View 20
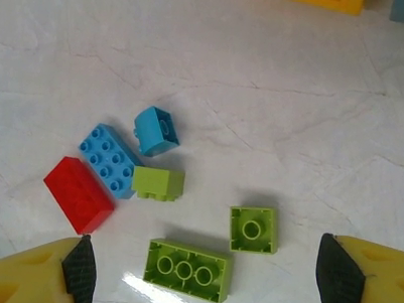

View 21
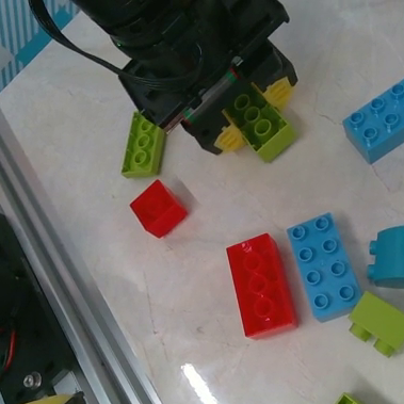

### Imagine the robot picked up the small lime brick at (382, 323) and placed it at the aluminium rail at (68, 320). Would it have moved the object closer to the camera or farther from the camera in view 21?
farther

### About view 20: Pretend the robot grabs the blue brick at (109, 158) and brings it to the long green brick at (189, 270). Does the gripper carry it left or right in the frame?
right

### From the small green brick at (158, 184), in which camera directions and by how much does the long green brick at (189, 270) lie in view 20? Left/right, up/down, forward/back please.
2.4 cm right, 6.4 cm down, 0.5 cm back

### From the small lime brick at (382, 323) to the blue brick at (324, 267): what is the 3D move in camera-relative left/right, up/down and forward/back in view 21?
2.6 cm left, 3.0 cm up, 3.4 cm forward

